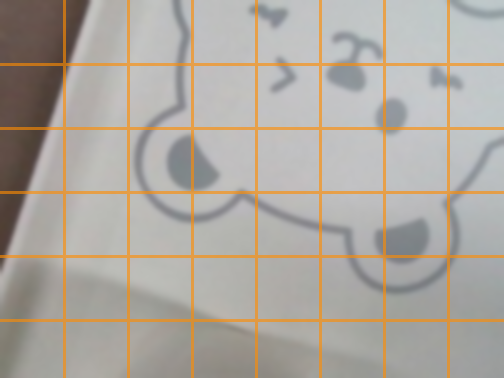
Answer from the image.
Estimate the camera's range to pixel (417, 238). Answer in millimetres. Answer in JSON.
{"result_mm": 204}
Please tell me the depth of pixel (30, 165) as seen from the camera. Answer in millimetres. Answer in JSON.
{"result_mm": 192}
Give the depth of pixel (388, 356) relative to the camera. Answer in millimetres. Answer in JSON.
{"result_mm": 206}
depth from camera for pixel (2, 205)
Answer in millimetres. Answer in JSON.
{"result_mm": 192}
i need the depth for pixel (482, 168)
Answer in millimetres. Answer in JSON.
{"result_mm": 205}
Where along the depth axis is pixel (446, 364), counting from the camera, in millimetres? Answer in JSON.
{"result_mm": 208}
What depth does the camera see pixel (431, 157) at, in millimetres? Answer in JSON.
{"result_mm": 203}
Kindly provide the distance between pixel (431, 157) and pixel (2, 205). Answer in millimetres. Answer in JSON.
{"result_mm": 120}
